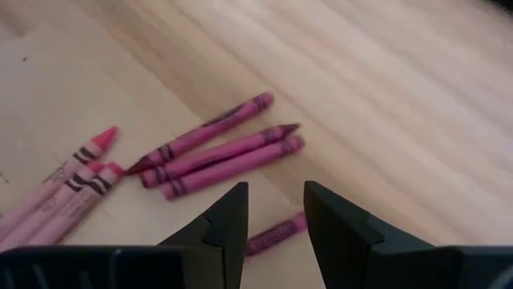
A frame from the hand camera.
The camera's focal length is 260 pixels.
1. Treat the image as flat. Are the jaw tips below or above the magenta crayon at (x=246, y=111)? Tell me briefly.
The jaw tips appear below the magenta crayon at (x=246, y=111) in the image.
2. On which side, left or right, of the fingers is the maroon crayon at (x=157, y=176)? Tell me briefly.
Left, judging by the image.
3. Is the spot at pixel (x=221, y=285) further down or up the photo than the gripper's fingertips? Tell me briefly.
In the photo, the spot at pixel (x=221, y=285) appears further down.
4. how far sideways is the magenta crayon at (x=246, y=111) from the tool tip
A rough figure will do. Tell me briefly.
Approximately 16mm to the left.
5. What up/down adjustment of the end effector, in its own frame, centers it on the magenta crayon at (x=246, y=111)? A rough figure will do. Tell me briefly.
Offset is 20mm up.
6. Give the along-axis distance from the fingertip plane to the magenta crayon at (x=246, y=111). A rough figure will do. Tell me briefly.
Roughly 57mm.
